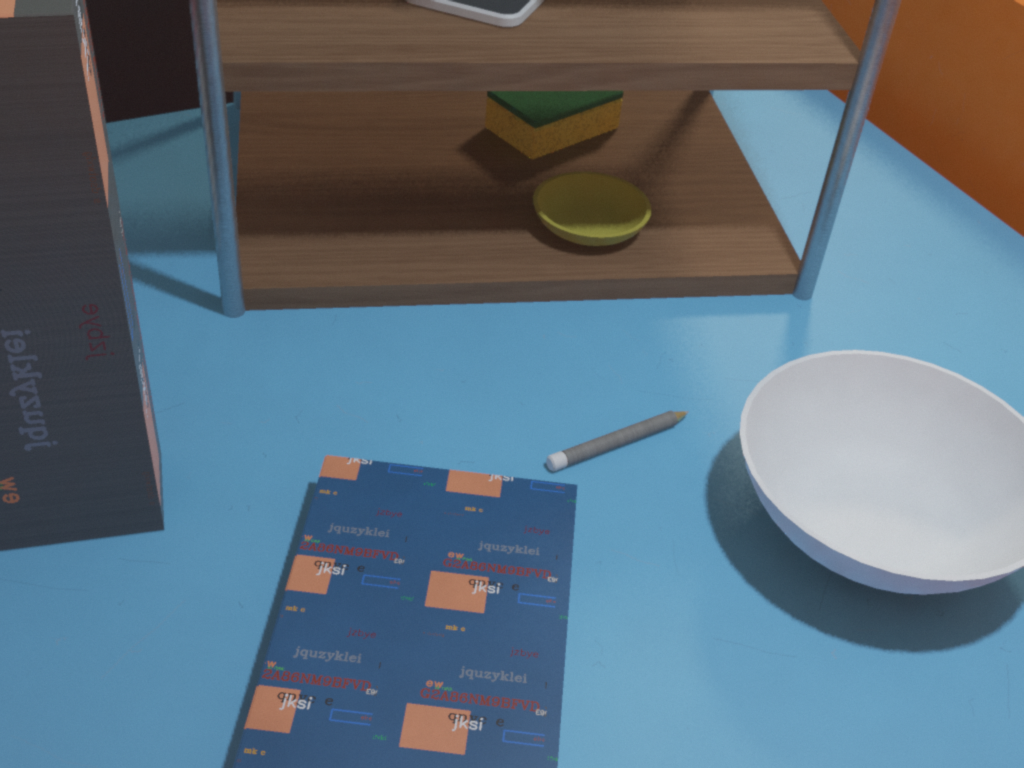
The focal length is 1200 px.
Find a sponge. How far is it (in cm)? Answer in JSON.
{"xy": [551, 118], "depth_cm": 88.1}
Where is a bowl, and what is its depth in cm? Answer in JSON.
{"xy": [889, 470], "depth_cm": 69.4}
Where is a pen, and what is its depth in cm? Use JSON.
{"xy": [614, 439], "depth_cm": 69.1}
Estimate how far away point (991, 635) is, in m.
0.616
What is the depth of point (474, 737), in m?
0.523
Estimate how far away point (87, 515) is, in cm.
60.7
